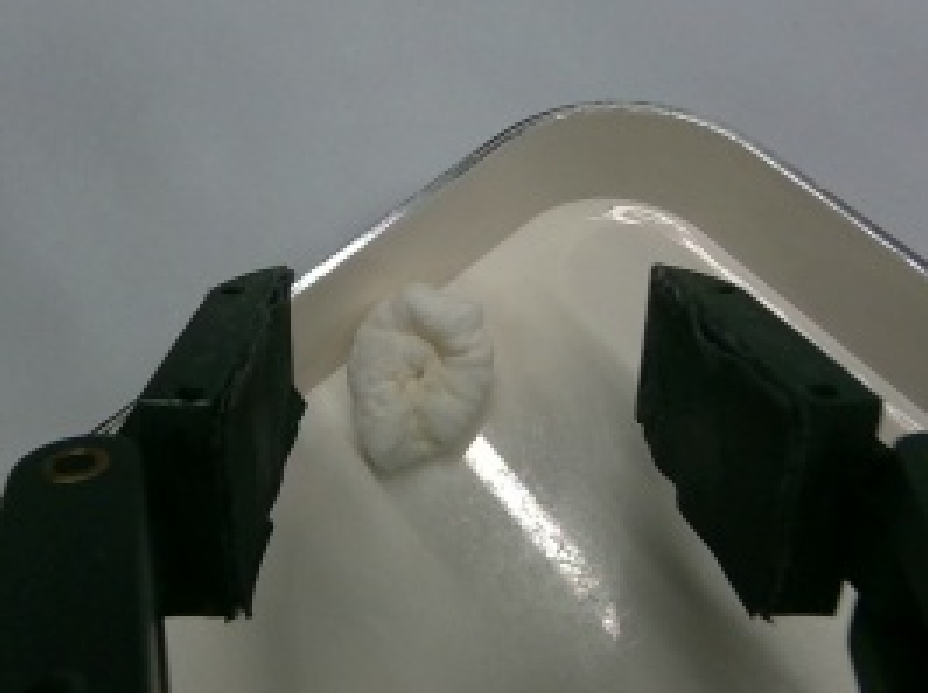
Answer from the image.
Question: I need the actual distance from the end puffy white marshmallow near 421,369 to the shallow white tray near 502,568, not the on-screen one. Measure in m.
Answer: 0.031

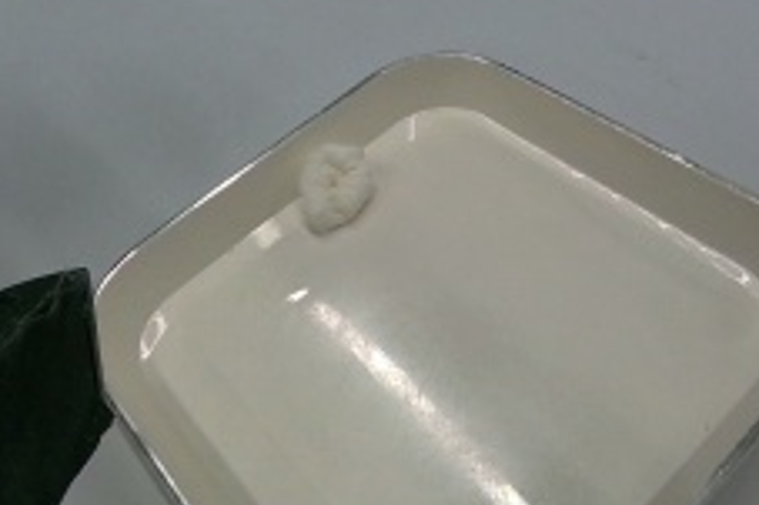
Question: I need the actual distance from the end puffy white marshmallow near 336,178 to the shallow white tray near 443,396, not the on-screen one. Measure in m.
Answer: 0.075

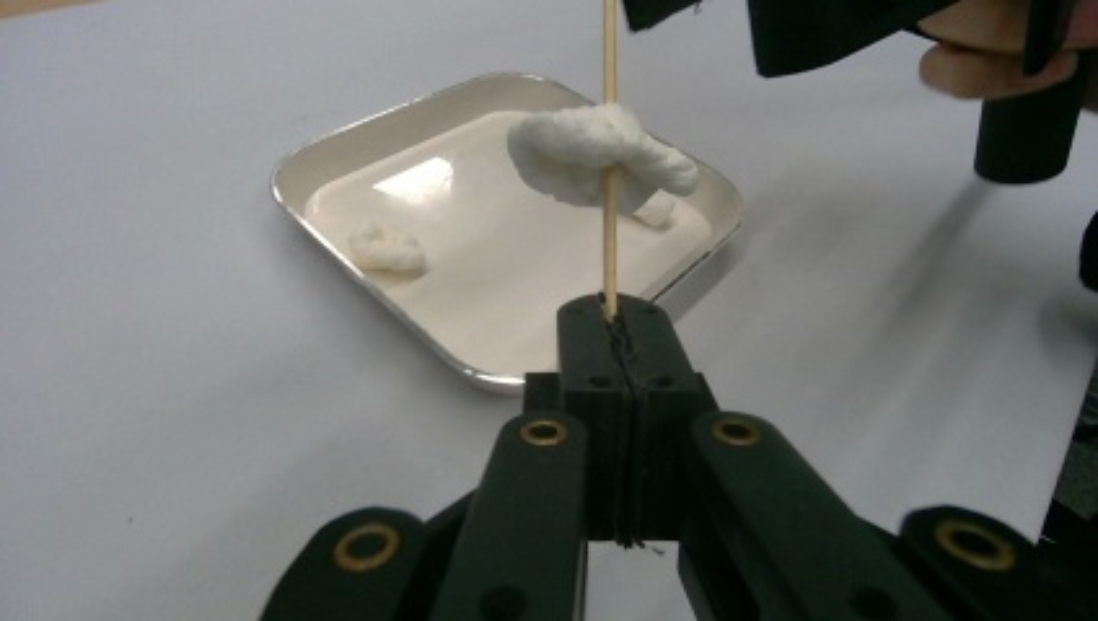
Question: I need the actual distance from the white cotton ball near 387,249 to the shallow white tray near 410,172, not the on-screen one. Measure in m.
Answer: 0.063

